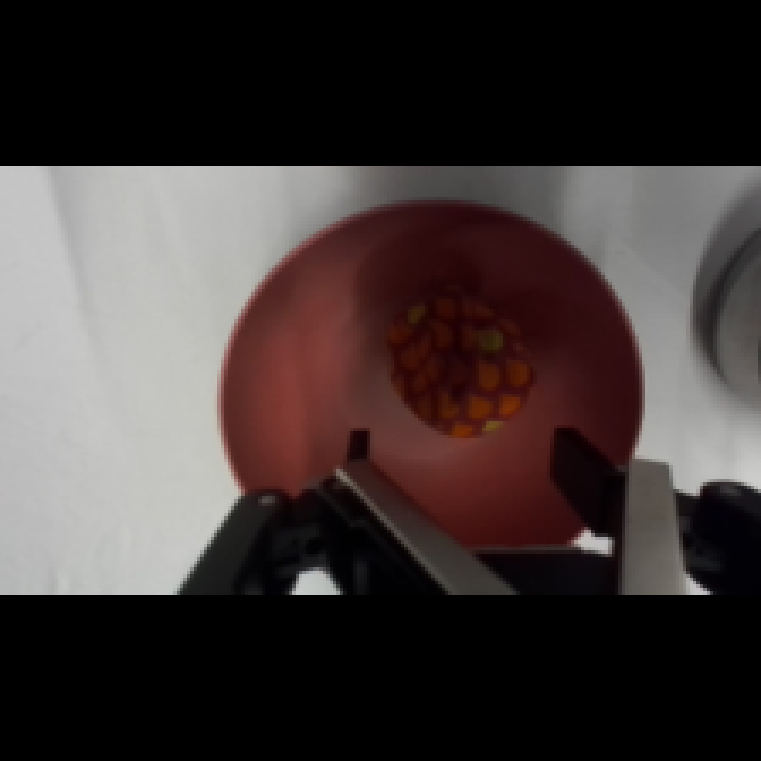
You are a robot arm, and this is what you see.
Determine whether the mottled orange-red ball at column 460, row 365 is wider than 3cm. yes
From the pink bowl at column 280, row 392, how far is the mottled orange-red ball at column 460, row 365, in cm? Roughly is fine. Digits only. 9
